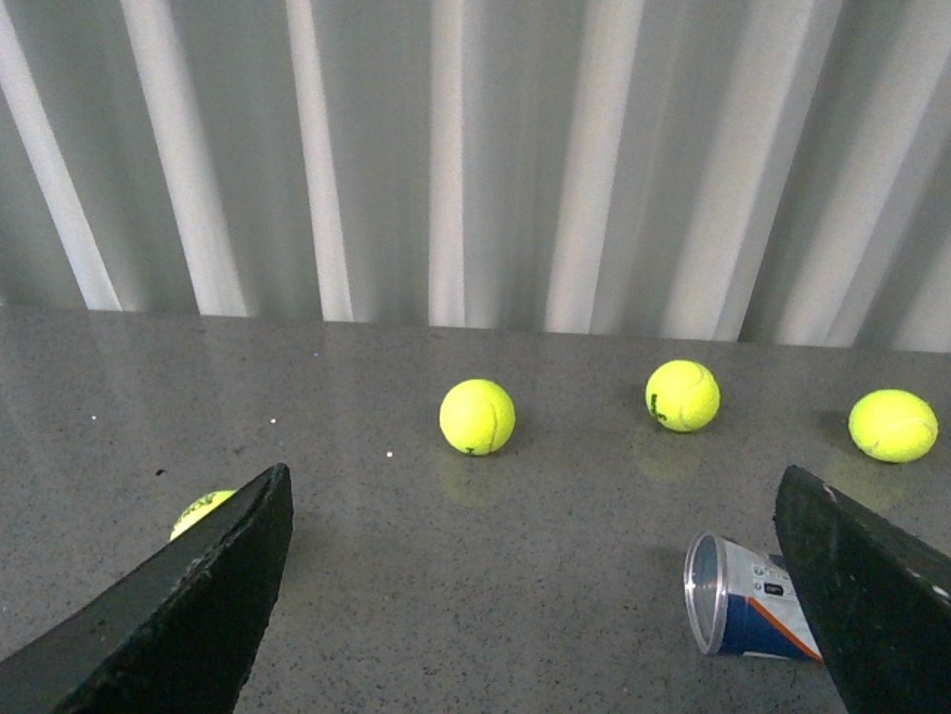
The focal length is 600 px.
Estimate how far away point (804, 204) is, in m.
0.675
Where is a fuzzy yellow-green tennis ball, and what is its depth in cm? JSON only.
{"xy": [893, 424], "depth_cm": 53.1}
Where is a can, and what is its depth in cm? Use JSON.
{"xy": [745, 610], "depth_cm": 34.1}
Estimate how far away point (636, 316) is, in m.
0.758
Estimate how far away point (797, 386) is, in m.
0.675
